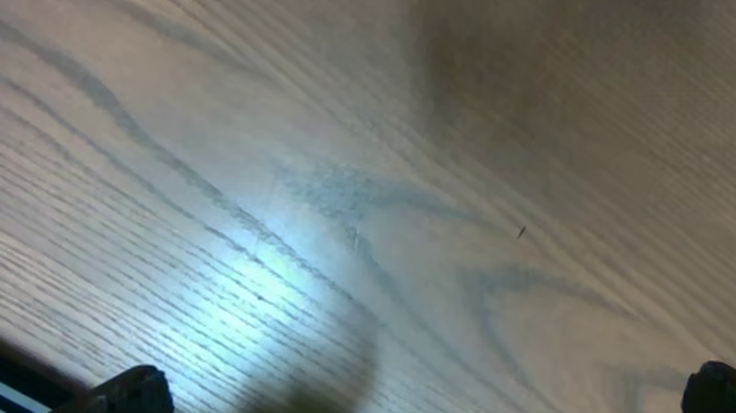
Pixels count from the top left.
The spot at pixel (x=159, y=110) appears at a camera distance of 31.0 cm.
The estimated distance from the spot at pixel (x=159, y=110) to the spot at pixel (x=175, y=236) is 6.9 cm.
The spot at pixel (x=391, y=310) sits 31.8 cm from the camera.
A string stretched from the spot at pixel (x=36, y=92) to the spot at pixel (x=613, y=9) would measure 31.7 cm.
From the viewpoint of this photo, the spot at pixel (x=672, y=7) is 28.9 cm away.
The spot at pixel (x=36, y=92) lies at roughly 31.2 cm from the camera.
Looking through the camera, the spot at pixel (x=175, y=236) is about 31.9 cm away.
